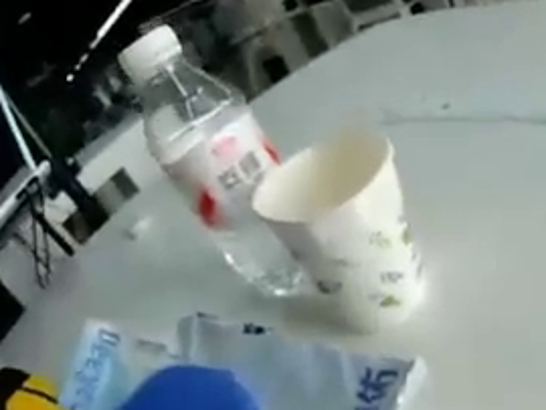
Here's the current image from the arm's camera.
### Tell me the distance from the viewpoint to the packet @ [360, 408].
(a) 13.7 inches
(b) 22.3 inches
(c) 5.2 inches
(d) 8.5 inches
c

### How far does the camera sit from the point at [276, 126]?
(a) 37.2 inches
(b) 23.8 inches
b

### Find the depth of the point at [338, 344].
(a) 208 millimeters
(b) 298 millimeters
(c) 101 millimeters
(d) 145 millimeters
a

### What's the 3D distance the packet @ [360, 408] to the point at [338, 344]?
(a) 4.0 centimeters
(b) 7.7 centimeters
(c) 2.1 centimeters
b

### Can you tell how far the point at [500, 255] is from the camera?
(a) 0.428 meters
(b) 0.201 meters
b

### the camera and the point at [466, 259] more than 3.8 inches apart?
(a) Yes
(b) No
a

